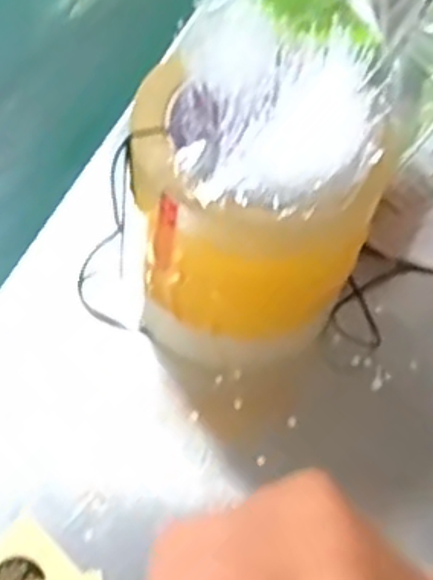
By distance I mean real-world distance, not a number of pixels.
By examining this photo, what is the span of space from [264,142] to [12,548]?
19.5cm

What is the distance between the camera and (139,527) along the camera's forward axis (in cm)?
38.4

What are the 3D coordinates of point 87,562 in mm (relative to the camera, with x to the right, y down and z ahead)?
(-53, 112, 368)

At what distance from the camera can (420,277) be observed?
0.47m

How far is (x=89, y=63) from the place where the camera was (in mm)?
526

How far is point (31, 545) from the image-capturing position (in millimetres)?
369

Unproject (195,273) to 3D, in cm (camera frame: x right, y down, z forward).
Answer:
(-0.9, -0.7, 36.1)

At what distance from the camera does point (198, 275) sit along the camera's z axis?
36.2 centimetres

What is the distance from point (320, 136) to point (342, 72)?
0.103 feet

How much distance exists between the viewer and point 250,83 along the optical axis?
0.34 meters

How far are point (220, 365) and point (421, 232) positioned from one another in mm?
119

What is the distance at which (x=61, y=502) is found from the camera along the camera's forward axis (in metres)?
0.38

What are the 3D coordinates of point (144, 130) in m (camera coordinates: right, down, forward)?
(-0.029, -0.065, 0.355)

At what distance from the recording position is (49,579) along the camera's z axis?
364 millimetres

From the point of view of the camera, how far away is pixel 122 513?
0.39m

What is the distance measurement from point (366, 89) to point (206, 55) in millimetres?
66
